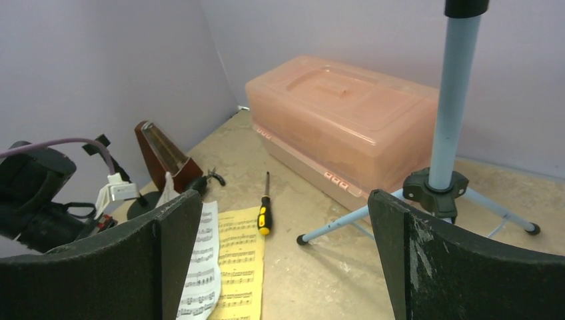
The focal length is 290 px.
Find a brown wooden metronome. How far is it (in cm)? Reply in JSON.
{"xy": [165, 158], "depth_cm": 70.8}
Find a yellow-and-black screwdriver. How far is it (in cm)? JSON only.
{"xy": [265, 216], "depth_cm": 60.5}
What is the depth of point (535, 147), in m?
0.55
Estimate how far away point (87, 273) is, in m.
0.07
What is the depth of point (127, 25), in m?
0.73
